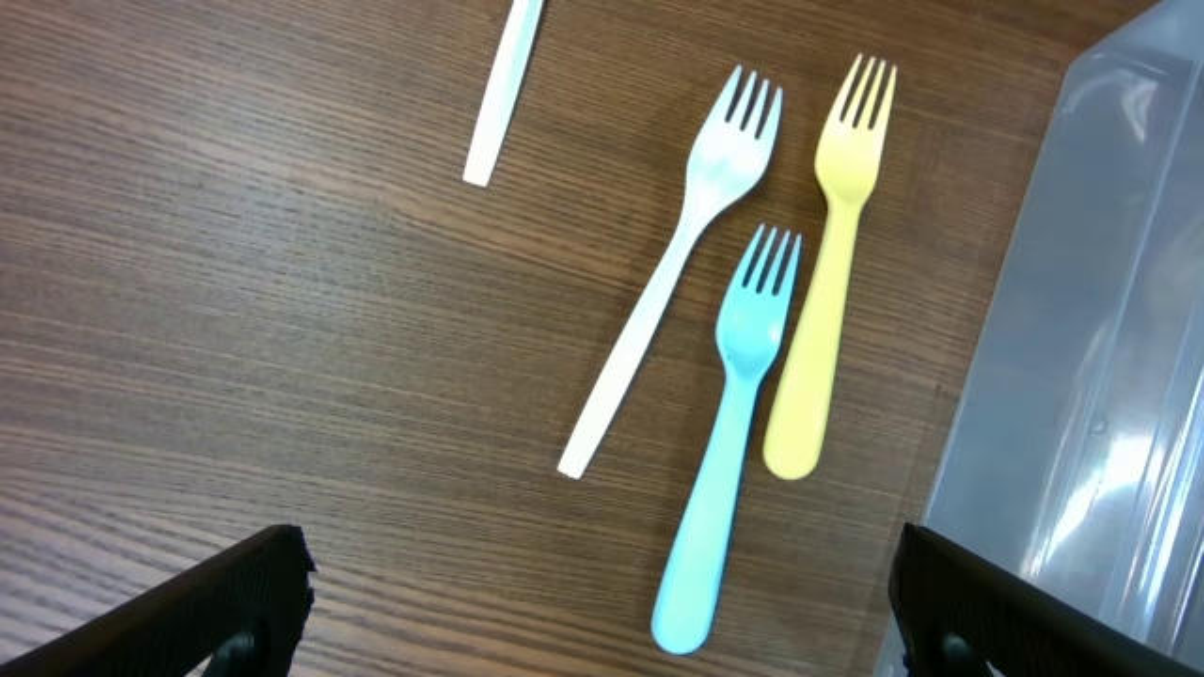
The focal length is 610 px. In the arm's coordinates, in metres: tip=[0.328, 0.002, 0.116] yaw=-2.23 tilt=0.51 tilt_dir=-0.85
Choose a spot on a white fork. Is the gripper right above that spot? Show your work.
White fork: at (734, 143)
Where the gripper would land: (562, 446)
Error right in the image ≈ 0.060 m
Error up in the image ≈ 0.110 m
Image right, in the arm's axes = (cos(yaw), sin(yaw)) = (cos(-2.23), sin(-2.23)) = (-0.612, -0.790)
Image up, in the arm's axes = (-sin(yaw), cos(yaw)) = (0.790, -0.612)
Move = error right × image right + error up × image up = 0.060 × (-0.612, -0.790) + 0.110 × (0.790, -0.612) = (0.050, -0.115) m
Target = tip + move = (0.328, 0.002) + (0.050, -0.115) = (0.378, -0.113) m
Distance to move = √(0.050² + (-0.115)²) = 0.125 m
Lined up (within 0.02 m)? 0.125 ≥ 0.02, so no
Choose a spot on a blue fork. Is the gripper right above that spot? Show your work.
Blue fork: at (755, 311)
Where the gripper would land: (562, 446)
Error right in the image ≈ 0.071 m
Error up in the image ≈ 0.050 m
Image right, in the arm's axes = (cos(yaw), sin(yaw)) = (cos(-2.23), sin(-2.23)) = (-0.612, -0.790)
Image up, in the arm's axes = (-sin(yaw), cos(yaw)) = (0.790, -0.612)
Move = error right × image right + error up × image up = 0.071 × (-0.612, -0.790) + 0.050 × (0.790, -0.612) = (-0.004, -0.087) m
Target = tip + move = (0.328, 0.002) + (-0.004, -0.087) = (0.324, -0.085) m
Distance to move = √((-0.004)² + (-0.087)²) = 0.087 m
Lined up (within 0.02 m)? 0.087 ≥ 0.02, so no
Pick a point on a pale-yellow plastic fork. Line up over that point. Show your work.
Pale-yellow plastic fork: at (855, 130)
Where the gripper would land: (562, 446)
Error right in the image ≈ 0.110 m
Error up in the image ≈ 0.121 m
Image right, in the arm's axes = (cos(yaw), sin(yaw)) = (cos(-2.23), sin(-2.23)) = (-0.612, -0.790)
Image up, in the arm's axes = (-sin(yaw), cos(yaw)) = (0.790, -0.612)
Move = error right × image right + error up × image up = 0.110 × (-0.612, -0.790) + 0.121 × (0.790, -0.612) = (0.028, -0.161) m
Target = tip + move = (0.328, 0.002) + (0.028, -0.161) = (0.356, -0.159) m
Distance to move = √(0.028² + (-0.161)²) = 0.163 m
Lined up before the move (within 0.02 m)? 0.163 ≥ 0.02, so no
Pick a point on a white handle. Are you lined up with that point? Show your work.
White handle: at (633, 341)
Where the gripper would land: (562, 446)
Error right in the image ≈ 0.026 m
Error up in the image ≈ 0.039 m
Image right, in the arm's axes = (cos(yaw), sin(yaw)) = (cos(-2.23), sin(-2.23)) = (-0.612, -0.790)
Image up, in the arm's axes = (-sin(yaw), cos(yaw)) = (0.790, -0.612)
Move = error right × image right + error up × image up = 0.026 × (-0.612, -0.790) + 0.039 × (0.790, -0.612) = (0.015, -0.044) m
Target = tip + move = (0.328, 0.002) + (0.015, -0.044) = (0.343, -0.042) m
Distance to move = √(0.015² + (-0.044)²) = 0.046 m
Lined up (within 0.02 m)? 0.046 ≥ 0.02, so no
